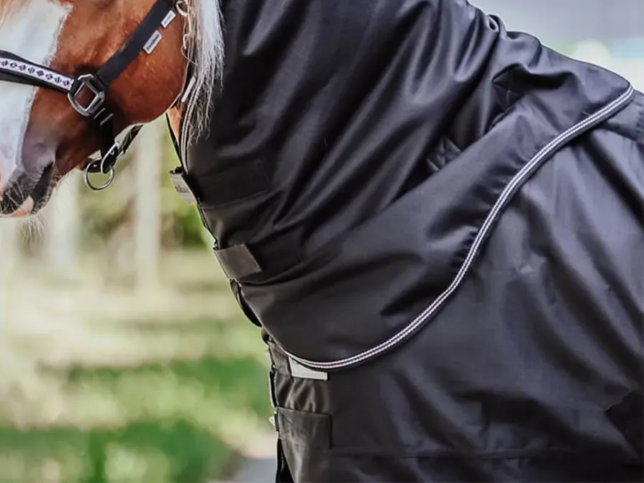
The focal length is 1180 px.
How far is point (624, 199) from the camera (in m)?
1.479
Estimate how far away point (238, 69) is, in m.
1.477
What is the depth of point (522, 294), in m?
1.430
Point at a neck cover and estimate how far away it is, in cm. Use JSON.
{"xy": [358, 115], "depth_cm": 149.5}
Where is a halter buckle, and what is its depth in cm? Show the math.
Position in the image: (94, 90)
Opposite edges: (83, 74), (91, 117)
Size in pixels = sqrt((91 - 83)**2 + (117 - 74)**2) = 44 px
Actual size ~ 5.5 cm
Depth = focal length * actual size / size in pixels = 1180 * 5.5 / 44 = 147.5 cm
